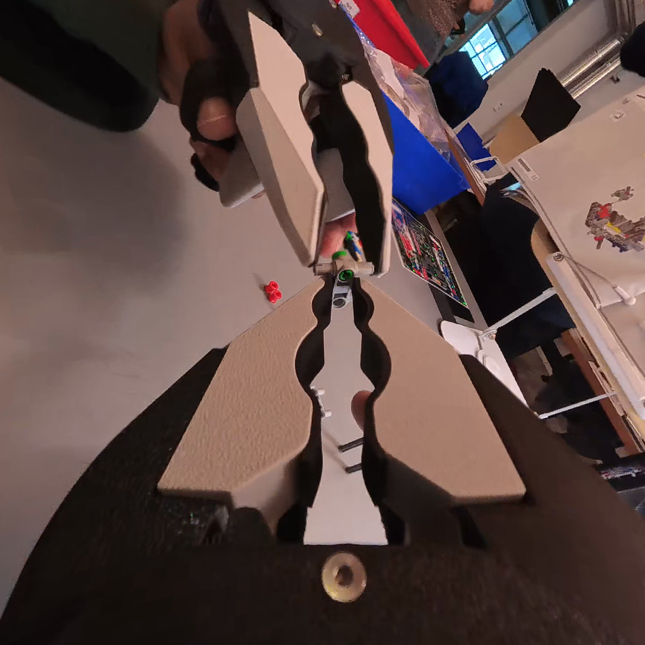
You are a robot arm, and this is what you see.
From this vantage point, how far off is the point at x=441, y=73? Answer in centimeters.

376.4

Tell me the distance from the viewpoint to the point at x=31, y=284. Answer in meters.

0.177

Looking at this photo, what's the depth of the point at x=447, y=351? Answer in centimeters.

9.4

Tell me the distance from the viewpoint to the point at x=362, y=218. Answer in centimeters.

16.3

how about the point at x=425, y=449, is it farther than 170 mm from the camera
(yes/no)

No.

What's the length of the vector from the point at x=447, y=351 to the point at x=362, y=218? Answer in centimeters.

8.9

